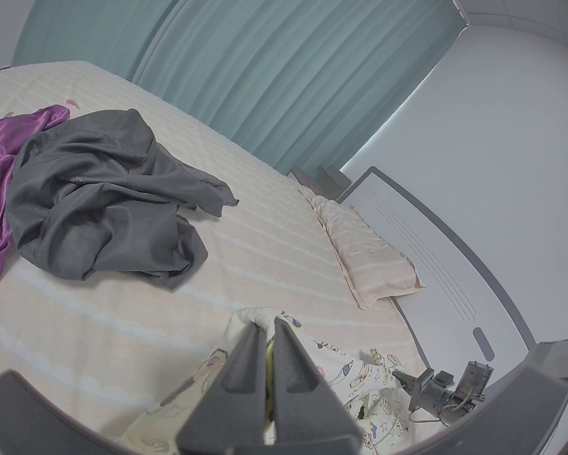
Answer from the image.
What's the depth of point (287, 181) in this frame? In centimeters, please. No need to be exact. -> Its depth is about 111 centimeters.
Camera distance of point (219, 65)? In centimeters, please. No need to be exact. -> Roughly 92 centimeters.
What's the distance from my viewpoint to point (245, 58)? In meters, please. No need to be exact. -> Point (245, 58) sits about 0.92 meters away.
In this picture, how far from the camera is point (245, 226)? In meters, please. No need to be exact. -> 0.46 meters, roughly.
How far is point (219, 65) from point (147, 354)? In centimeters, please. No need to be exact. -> Looks like 144 centimeters.
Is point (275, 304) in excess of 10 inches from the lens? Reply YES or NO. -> YES
